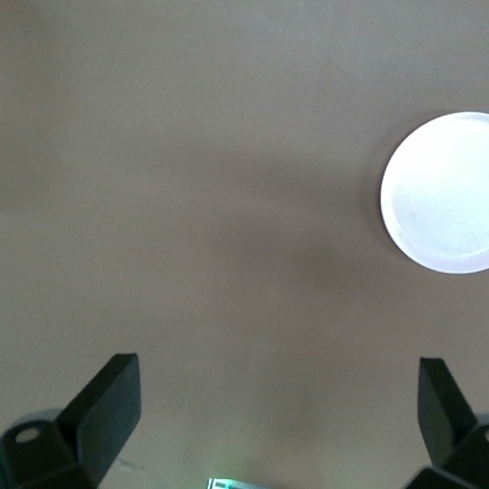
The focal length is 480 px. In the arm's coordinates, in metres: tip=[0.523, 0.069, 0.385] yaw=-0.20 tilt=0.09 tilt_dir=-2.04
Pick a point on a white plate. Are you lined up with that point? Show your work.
White plate: at (463, 191)
Going straight down, the gripper lands at: (310, 178)
Offset right in the picture ≈ 0.176 m
Offset up in the picture ≈ -0.015 m
Picture right, in the arm's axes = (cos(yaw), sin(yaw)) = (cos(-0.20), sin(-0.20)) = (0.980, -0.199)
Picture up, in the arm's axes = (-sin(yaw), cos(yaw)) = (0.199, 0.980)
Move = offset right · picture right + offset up · picture up = 0.176 · (0.980, -0.199) + (-0.015) · (0.199, 0.980) = (0.169, -0.050) m
Goal = tip + move = (0.523, 0.069) + (0.169, -0.050) = (0.692, 0.019) m
Distance to move = √(0.169² + (-0.050)²) = 0.176 m
Lined up (within 0.02 m)? 0.176 ≥ 0.02, so no
